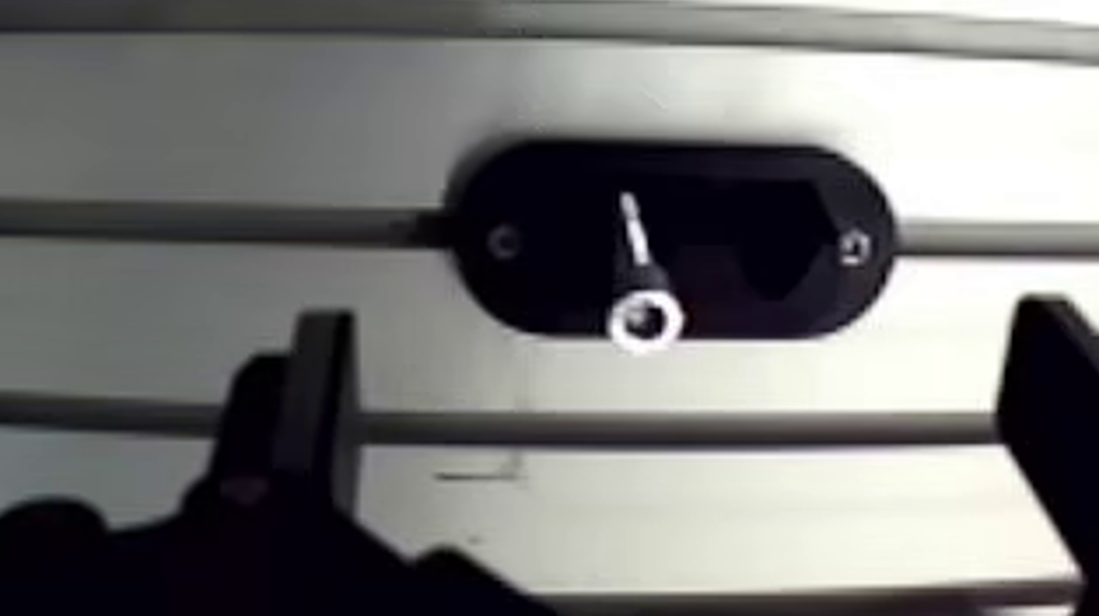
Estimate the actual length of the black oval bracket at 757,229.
Probably 4.1 inches.
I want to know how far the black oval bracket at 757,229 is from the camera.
Roughly 11.7 inches.
